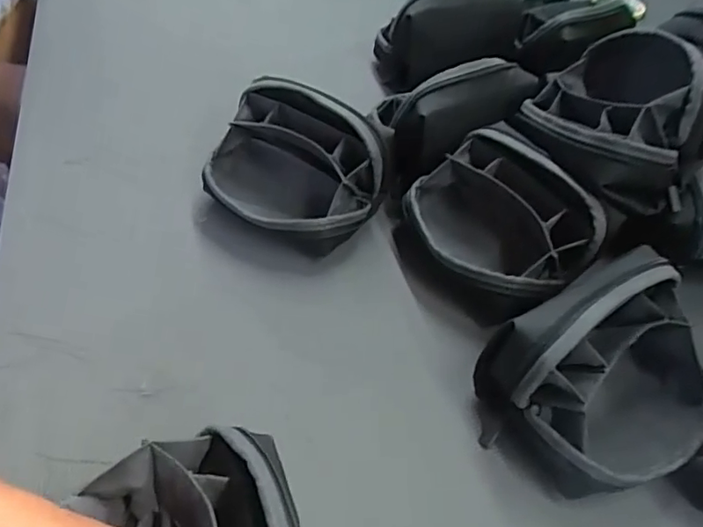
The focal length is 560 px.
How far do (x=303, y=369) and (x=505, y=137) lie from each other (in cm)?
29.1

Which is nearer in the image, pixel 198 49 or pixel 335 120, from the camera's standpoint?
pixel 335 120

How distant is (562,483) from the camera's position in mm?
407

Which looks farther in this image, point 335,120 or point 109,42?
point 109,42

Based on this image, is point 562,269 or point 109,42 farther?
point 109,42

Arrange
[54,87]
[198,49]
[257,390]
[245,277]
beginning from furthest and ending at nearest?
[198,49] → [54,87] → [245,277] → [257,390]

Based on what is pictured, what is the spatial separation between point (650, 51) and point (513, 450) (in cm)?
40.0

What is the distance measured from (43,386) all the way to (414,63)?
1.935ft

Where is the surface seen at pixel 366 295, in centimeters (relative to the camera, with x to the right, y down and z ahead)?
(1.4, 3.0, 52.2)

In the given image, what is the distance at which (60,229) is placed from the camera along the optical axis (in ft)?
1.82

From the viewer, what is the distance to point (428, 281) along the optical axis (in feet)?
1.81

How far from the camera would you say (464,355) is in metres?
0.49

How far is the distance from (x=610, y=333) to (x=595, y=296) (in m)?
0.09

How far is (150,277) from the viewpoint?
20.96 inches

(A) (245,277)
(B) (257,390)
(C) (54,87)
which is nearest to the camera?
(B) (257,390)

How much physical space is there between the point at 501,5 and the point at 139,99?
2.373 feet

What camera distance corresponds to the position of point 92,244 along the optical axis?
0.55 meters

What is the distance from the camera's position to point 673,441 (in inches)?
17.01

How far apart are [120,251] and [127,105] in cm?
65.0

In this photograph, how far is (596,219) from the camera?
47.9cm

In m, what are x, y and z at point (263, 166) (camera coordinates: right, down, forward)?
(-0.094, -0.104, 0.603)

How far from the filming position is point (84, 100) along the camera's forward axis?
1.06 metres

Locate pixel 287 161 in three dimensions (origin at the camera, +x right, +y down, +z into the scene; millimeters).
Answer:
(-68, -107, 590)
